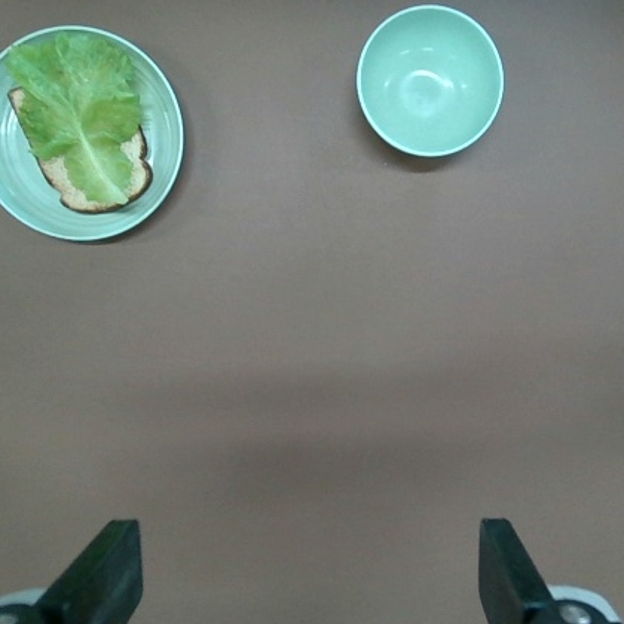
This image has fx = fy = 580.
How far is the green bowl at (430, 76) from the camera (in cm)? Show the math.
Physical size ~ 13.6 cm
Opposite edges: (396, 13), (463, 147)
Apparent size = sqrt((463 - 396)**2 + (147 - 13)**2) = 150 px
Distance from the camera = focal length * physical size / apparent size = 580 * 13.6 / 150 = 52.6 cm
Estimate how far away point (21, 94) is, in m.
0.54
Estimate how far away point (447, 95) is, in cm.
56.1
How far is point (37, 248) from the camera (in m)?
0.58
